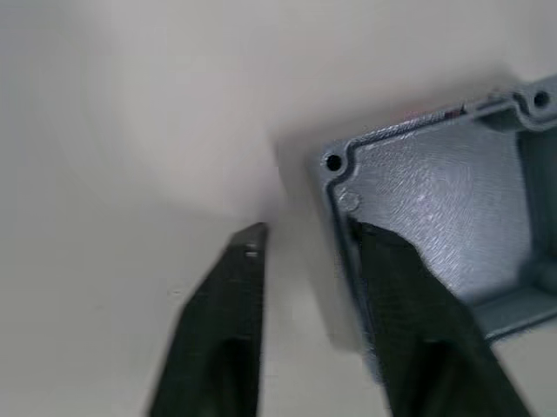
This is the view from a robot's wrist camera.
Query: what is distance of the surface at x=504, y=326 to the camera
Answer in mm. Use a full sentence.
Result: Seen from the camera, the surface at x=504, y=326 lies at a depth of 101 millimetres.
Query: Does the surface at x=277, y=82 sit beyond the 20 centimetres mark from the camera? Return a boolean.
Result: false
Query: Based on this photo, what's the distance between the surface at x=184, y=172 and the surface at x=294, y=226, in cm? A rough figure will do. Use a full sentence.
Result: Measured point to point, the surface at x=184, y=172 and the surface at x=294, y=226 are 4 centimetres apart.
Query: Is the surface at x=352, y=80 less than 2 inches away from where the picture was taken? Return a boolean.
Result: false
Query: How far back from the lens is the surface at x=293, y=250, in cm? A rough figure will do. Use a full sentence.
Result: The surface at x=293, y=250 appears at a camera distance of 10 centimetres.
